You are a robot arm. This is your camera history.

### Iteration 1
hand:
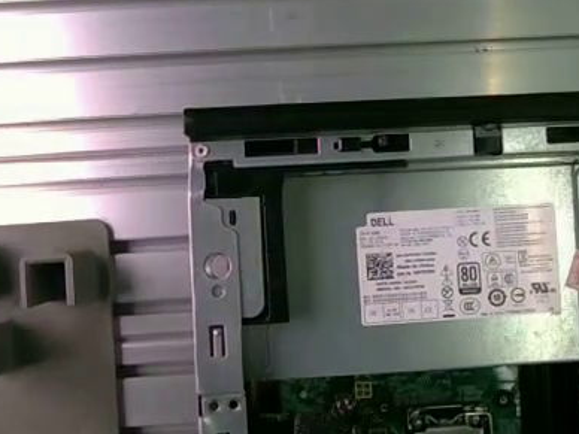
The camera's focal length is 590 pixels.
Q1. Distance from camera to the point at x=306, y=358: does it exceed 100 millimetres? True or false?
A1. True.

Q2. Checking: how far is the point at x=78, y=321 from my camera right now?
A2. 371 millimetres.

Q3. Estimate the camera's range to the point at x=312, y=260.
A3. 223 millimetres.


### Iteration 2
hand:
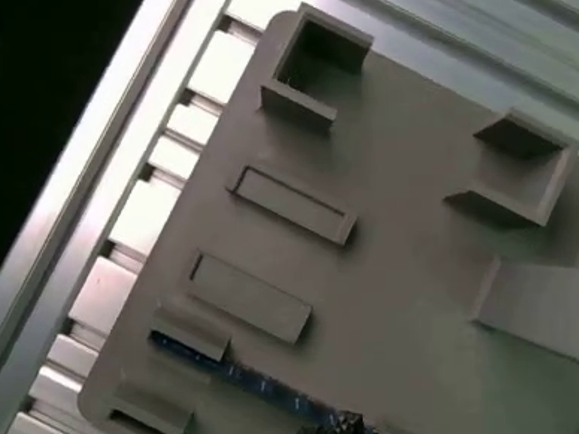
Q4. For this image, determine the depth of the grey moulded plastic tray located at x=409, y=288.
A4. 269 millimetres.

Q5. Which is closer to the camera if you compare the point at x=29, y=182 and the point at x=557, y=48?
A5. The point at x=557, y=48.


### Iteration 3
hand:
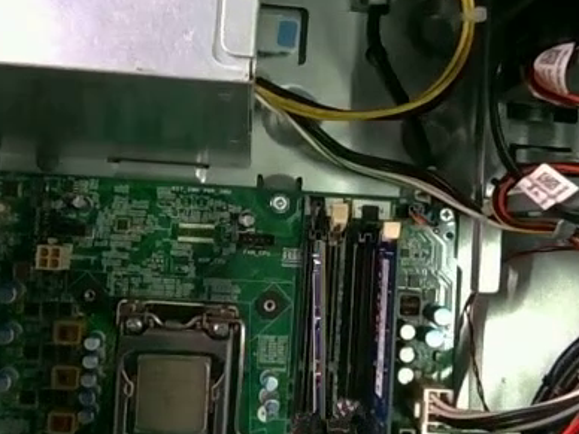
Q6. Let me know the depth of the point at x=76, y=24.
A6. 110 millimetres.

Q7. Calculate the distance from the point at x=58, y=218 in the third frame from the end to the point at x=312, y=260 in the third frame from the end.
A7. 219 millimetres.

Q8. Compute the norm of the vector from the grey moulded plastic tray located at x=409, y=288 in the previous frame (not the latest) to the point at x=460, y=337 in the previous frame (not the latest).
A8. 32 millimetres.

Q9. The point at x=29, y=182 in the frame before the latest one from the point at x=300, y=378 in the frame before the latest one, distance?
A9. 907 millimetres.

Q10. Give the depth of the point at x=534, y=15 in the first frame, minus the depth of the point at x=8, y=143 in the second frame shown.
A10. -652 millimetres.

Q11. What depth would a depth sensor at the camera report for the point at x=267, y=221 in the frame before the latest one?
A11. 267 millimetres.

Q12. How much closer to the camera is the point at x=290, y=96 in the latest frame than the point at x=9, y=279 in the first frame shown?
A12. 132 millimetres.

